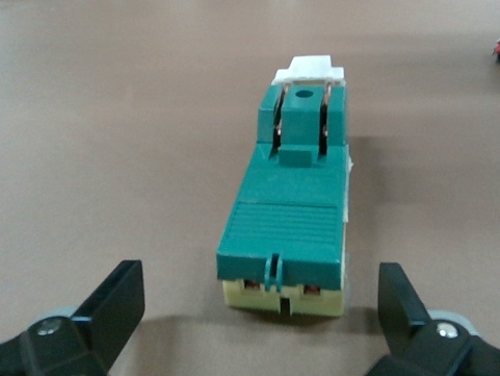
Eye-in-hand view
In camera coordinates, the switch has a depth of 158 mm.
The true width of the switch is 44 mm.
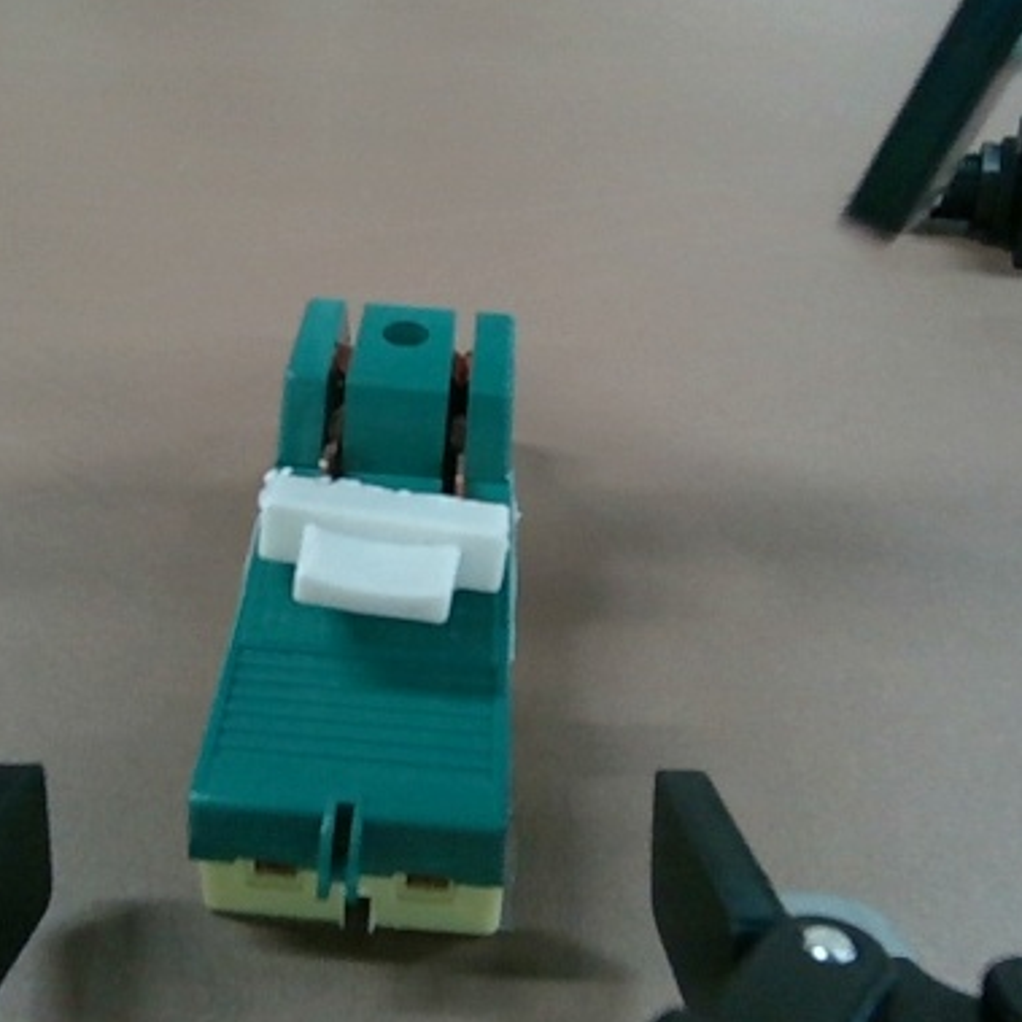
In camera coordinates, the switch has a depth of 153 mm.
